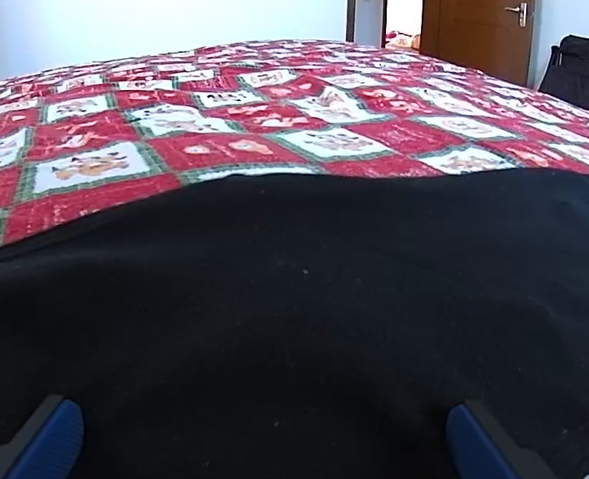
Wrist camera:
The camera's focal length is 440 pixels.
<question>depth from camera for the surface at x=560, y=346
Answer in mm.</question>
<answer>It's about 129 mm away.</answer>
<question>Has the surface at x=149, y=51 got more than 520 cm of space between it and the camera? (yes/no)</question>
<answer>No.</answer>
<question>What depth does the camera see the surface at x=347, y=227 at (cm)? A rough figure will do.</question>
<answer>Maybe 17 cm.</answer>
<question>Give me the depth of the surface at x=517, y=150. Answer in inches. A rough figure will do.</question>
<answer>14 in or so.</answer>
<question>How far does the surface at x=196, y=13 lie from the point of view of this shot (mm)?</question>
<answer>Close to 2136 mm.</answer>
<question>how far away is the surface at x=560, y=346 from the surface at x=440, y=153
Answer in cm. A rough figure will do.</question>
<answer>They're about 24 cm apart.</answer>
